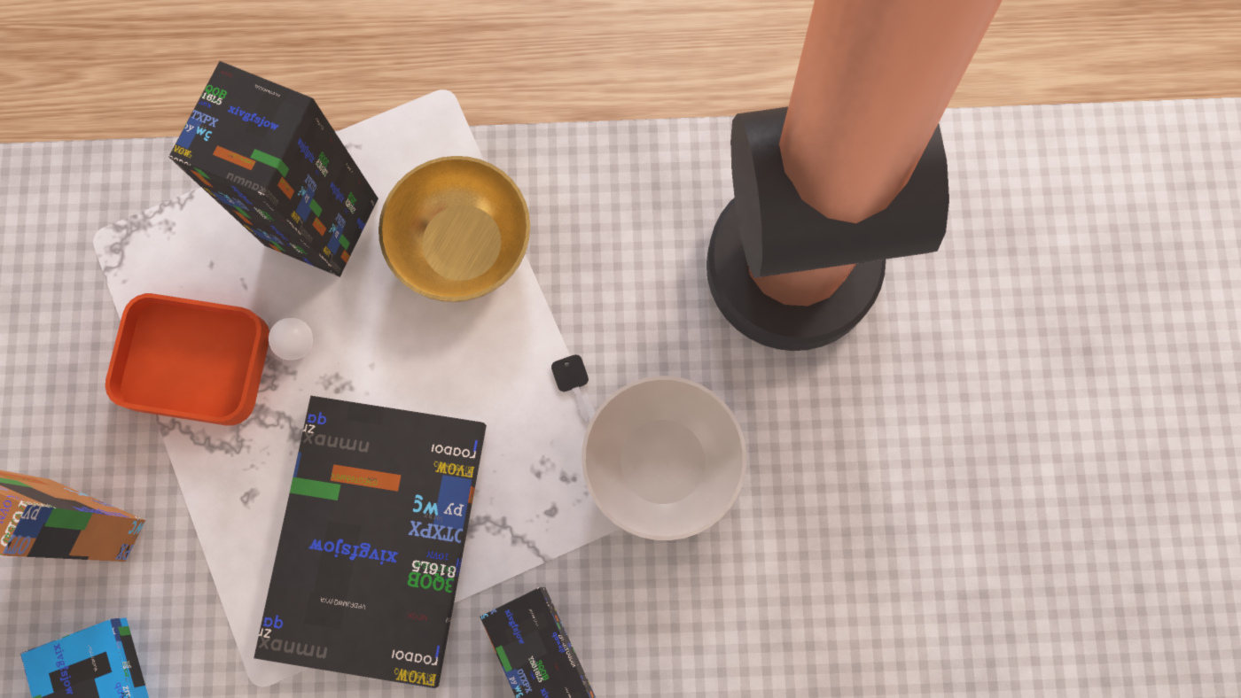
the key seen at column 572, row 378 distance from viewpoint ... 89.6 centimeters.
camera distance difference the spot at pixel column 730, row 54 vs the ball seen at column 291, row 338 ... 105.0 centimeters.
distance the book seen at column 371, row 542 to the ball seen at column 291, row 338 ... 17.0 centimeters.
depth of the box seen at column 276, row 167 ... 72.9 centimeters.
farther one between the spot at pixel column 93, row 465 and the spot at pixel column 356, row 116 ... The spot at pixel column 356, row 116.
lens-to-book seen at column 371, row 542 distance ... 85.8 centimeters.
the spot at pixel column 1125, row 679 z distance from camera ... 84.9 centimeters.
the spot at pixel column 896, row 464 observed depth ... 88.4 centimeters.
